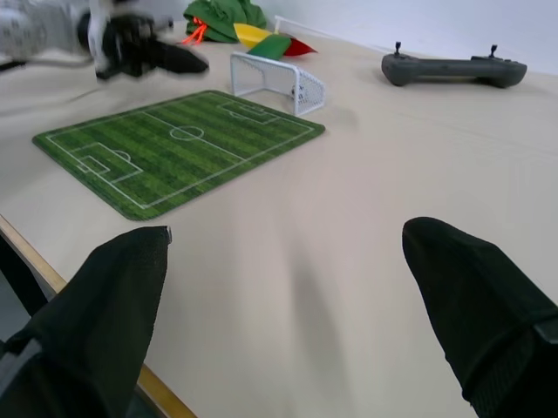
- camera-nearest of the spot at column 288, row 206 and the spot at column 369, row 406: spot at column 369, row 406
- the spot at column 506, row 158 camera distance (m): 0.328
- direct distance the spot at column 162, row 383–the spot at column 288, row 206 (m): 0.146
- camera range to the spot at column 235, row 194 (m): 0.268
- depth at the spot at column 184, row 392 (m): 0.143
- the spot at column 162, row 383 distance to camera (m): 0.146
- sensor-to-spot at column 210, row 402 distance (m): 0.139
